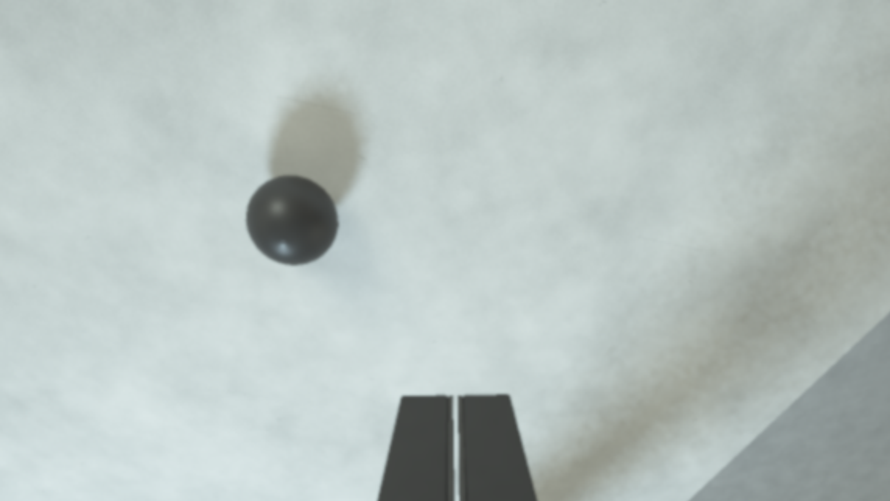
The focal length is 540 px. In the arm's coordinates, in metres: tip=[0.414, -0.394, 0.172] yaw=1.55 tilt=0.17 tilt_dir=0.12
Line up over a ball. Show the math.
Ball: pixel (291, 220)
Spot straight below the gripper: (442, 135)
Error right in the image ≈ -0.063 m
Error up in the image ≈ -0.021 m
Image right, in the arm's axes = (cos(yaw), sin(yaw)) = (cos(1.55), sin(1.55)) = (0.021, 1.000)
Image up, in the arm's axes = (-sin(yaw), cos(yaw)) = (-1.000, 0.021)
Move = error right × image right + error up × image up = -0.063 × (0.021, 1.000) + (-0.021) × (-1.000, 0.021) = (0.020, -0.063) m
Target = tip + move = (0.414, -0.394) + (0.020, -0.063) = (0.434, -0.457) m
Length of the move = √(0.020² + (-0.063)²) = 0.066 m
Already lined up (within 0.02 m)? 0.066 ≥ 0.02, so no
